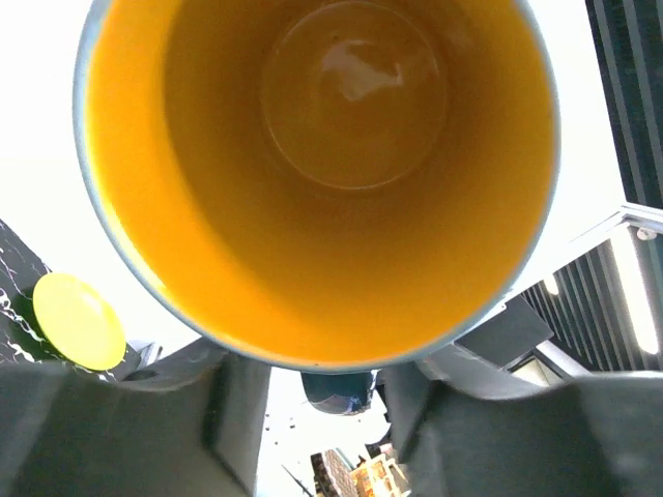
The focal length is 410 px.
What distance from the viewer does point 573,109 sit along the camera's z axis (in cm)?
71.7

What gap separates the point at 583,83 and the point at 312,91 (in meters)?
0.758

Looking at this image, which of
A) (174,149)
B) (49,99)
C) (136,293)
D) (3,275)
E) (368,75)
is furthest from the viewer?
(136,293)

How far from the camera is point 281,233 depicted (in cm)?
11.8

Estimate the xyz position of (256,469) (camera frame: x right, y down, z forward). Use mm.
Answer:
(-22, 64, 117)

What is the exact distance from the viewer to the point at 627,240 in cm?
211.5

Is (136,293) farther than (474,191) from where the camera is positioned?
Yes

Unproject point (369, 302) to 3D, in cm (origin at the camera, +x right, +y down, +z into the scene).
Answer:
(0.8, 1.2, 9.4)

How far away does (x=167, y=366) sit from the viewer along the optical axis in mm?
79

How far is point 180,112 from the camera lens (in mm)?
92

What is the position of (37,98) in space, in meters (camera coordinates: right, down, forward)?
(-0.409, -0.213, 0.553)

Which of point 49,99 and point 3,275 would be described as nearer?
point 3,275

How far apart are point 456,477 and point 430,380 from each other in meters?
0.017

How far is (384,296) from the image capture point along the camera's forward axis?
9.5 cm

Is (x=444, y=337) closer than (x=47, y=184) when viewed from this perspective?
Yes

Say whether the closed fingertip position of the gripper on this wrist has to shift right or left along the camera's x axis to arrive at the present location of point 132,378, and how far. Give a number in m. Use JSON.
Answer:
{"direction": "left", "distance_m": 0.034}

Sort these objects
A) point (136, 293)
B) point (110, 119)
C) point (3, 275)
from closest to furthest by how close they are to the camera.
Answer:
point (110, 119)
point (3, 275)
point (136, 293)

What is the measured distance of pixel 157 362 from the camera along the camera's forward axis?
8.3 centimetres

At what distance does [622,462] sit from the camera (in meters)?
0.033

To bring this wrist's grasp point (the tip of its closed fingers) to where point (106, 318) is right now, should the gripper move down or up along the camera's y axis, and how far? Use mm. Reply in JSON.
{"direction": "down", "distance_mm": 80}

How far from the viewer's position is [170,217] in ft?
0.284

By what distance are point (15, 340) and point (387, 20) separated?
522 millimetres

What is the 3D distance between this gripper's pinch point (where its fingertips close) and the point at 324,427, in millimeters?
374

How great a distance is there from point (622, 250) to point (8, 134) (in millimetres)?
2572

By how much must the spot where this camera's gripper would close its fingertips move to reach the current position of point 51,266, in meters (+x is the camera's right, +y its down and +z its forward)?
(-0.406, 0.002, 0.429)

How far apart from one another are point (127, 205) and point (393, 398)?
8.7 centimetres

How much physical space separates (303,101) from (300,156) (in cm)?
1.9
